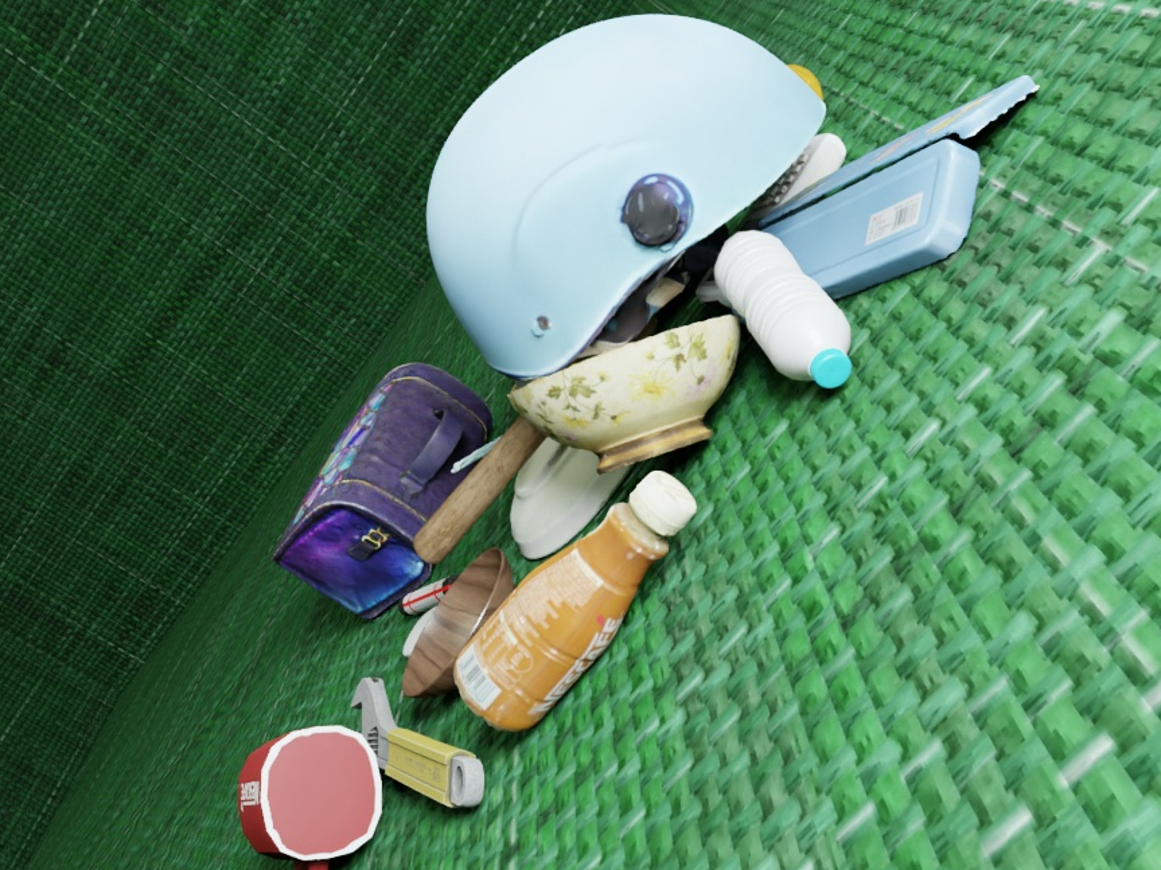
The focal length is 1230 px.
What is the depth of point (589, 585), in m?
0.644
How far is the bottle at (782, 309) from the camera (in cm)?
66.2
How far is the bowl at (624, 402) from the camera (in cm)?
72.8
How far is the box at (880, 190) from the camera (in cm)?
70.3
